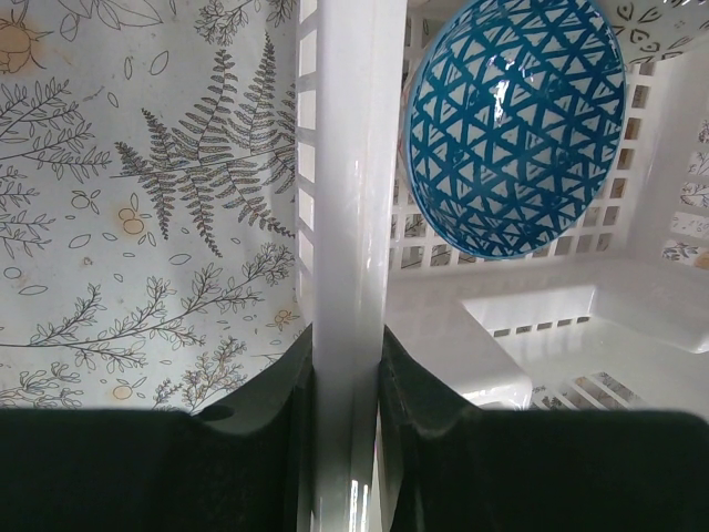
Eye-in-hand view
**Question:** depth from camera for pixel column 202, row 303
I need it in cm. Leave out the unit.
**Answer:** 23.3

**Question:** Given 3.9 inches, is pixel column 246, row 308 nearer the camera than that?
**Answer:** nope

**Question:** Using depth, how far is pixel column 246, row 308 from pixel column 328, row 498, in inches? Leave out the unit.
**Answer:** 5.9

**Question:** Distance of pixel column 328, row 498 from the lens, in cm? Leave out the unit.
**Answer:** 11.0

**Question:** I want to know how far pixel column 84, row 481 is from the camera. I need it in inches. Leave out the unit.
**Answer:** 1.2

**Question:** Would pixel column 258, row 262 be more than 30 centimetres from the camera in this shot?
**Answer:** nope

